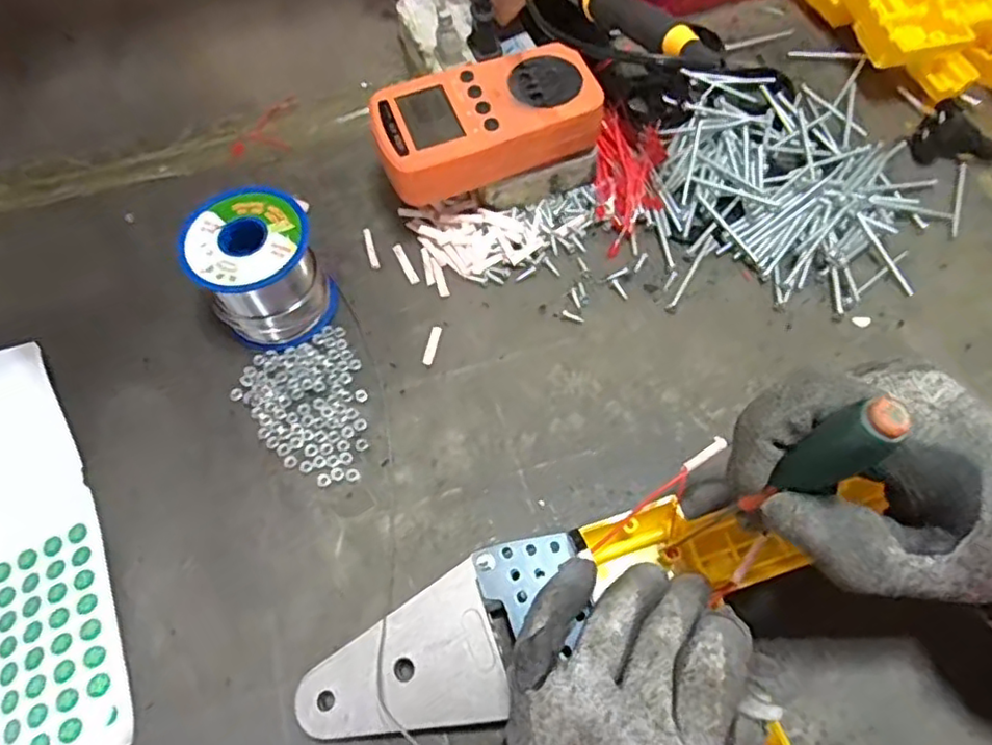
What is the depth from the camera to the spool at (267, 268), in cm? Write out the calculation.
Edge pixels: (224, 191), (286, 347)
Real size across the line of sight ≈ 9.2 cm
Size in pixels = √((286 − 224)² + (347 − 191)²) = 168 px
Focal length ≈ 650 px
Distance from the camera = focal length × real size / size in pixels = 650 × 9.2 / 168 = 35.6 cm
